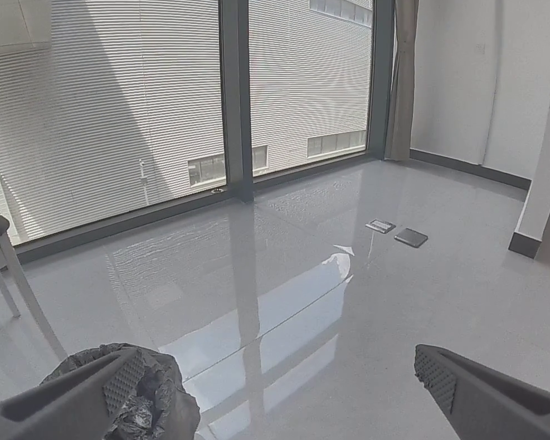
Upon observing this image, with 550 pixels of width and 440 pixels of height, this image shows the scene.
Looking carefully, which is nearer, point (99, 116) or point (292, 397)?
point (292, 397)

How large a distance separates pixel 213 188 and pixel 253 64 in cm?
71.1

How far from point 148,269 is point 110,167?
0.538 metres

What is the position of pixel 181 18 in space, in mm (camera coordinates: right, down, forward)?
(-438, -940, 1130)

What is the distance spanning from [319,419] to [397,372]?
0.229 metres

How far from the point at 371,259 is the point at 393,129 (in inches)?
61.83

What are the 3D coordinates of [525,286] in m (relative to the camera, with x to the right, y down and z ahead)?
(0.930, 0.252, 0.843)

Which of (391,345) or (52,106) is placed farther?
(52,106)

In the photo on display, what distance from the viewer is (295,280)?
0.947 metres

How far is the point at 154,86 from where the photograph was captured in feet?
3.867

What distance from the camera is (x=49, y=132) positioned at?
0.953 metres

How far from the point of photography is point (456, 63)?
180.6cm

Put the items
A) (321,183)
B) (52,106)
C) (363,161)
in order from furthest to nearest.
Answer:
(363,161) > (321,183) > (52,106)

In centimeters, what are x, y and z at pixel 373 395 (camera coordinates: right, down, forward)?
(22.0, 39.6, 57.2)

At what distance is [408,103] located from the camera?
6.756 ft

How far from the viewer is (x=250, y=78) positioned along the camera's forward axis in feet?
4.713

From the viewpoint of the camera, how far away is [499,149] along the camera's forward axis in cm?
182.8

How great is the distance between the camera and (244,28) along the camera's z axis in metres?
1.191

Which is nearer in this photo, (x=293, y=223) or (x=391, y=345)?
(x=391, y=345)

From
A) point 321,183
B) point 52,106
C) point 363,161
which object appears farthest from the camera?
point 363,161

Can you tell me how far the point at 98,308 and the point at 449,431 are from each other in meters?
0.992

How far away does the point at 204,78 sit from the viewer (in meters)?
1.320

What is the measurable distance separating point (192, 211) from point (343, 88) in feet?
4.657
